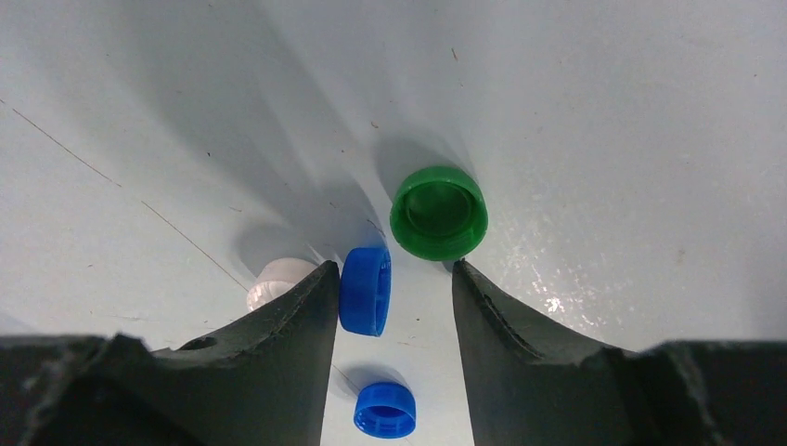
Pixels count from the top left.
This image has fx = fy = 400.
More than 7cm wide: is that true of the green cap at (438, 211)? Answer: nope
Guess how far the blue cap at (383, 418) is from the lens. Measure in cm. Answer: around 20.2cm
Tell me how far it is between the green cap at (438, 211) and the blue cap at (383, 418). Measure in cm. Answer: around 12.6cm
